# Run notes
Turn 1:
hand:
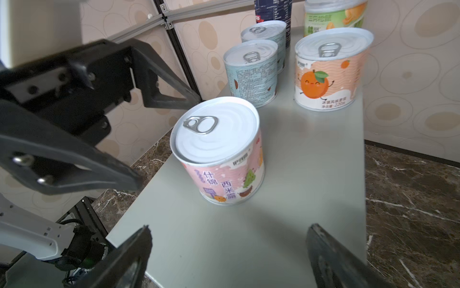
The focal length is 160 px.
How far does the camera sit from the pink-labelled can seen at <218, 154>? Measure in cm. 11.4 centimetres
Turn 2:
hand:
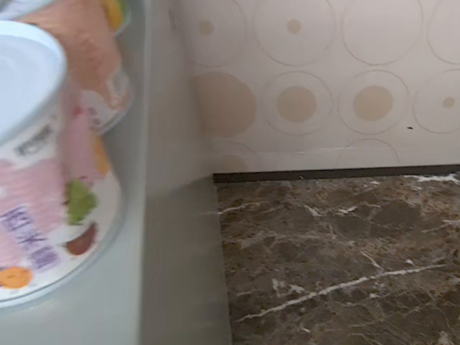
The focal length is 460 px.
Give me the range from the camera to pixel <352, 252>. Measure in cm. 58.0 centimetres
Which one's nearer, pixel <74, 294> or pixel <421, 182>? pixel <74, 294>
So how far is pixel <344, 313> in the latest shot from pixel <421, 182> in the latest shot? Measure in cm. 24.6 centimetres
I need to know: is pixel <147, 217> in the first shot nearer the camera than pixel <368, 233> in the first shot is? yes
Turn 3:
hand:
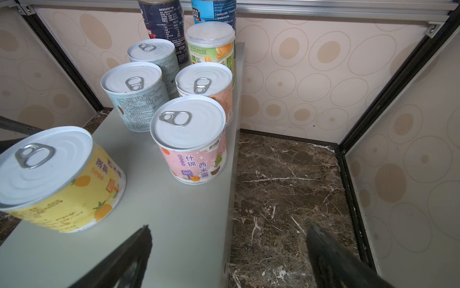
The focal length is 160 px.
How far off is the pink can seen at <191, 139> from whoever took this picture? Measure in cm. 14.8 centimetres
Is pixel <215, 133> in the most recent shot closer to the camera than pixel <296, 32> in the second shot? yes
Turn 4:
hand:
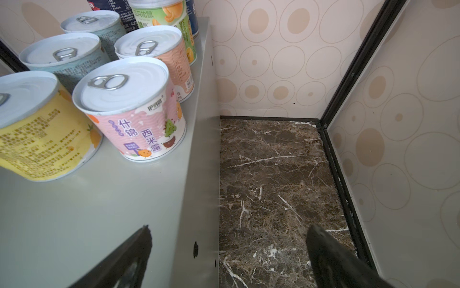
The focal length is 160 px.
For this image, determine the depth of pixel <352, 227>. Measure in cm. 45.6 centimetres
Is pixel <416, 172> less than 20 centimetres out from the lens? no
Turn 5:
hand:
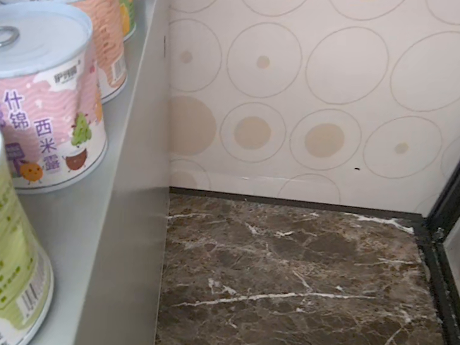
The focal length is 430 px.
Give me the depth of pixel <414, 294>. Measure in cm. 63.0 centimetres
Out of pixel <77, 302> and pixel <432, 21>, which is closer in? pixel <77, 302>
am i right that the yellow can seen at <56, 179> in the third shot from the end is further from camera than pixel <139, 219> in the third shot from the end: no
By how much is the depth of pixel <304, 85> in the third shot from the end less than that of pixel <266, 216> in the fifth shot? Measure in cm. 16.7 centimetres
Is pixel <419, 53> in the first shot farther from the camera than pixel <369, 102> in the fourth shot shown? no
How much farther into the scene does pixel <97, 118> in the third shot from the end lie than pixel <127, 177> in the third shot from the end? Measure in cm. 59.9 centimetres
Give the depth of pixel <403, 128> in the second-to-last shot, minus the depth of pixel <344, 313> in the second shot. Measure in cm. -15.0 centimetres
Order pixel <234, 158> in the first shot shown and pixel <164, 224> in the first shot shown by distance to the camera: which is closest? pixel <234, 158> in the first shot shown
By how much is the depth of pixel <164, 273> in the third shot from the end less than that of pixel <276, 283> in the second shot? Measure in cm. 43.2 centimetres
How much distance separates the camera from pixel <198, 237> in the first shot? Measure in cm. 13.7 centimetres
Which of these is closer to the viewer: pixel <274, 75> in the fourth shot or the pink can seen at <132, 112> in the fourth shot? the pink can seen at <132, 112> in the fourth shot
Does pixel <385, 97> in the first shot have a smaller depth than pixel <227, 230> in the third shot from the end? no
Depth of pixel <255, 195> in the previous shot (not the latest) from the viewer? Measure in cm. 49.0 centimetres
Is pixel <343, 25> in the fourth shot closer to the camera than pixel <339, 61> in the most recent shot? yes
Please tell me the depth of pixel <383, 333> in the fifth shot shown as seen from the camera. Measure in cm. 57.5 centimetres
